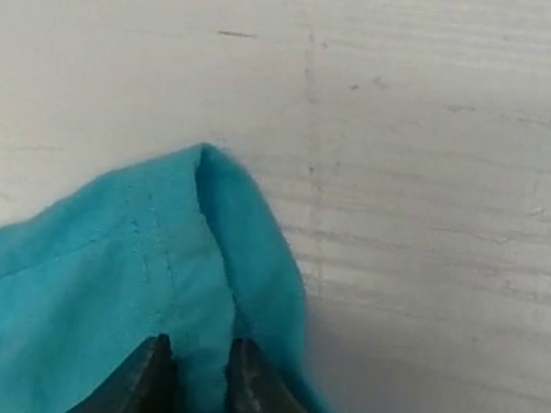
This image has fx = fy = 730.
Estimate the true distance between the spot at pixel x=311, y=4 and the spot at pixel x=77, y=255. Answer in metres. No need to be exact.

Roughly 0.07 m.

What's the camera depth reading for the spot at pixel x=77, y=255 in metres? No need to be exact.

Roughly 0.15 m.

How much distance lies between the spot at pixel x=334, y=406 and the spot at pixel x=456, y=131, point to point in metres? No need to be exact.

Roughly 0.06 m.

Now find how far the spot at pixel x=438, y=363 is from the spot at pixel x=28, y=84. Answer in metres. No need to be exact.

Roughly 0.11 m.

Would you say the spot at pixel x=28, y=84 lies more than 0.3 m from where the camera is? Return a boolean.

False

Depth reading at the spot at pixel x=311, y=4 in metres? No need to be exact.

Roughly 0.15 m.

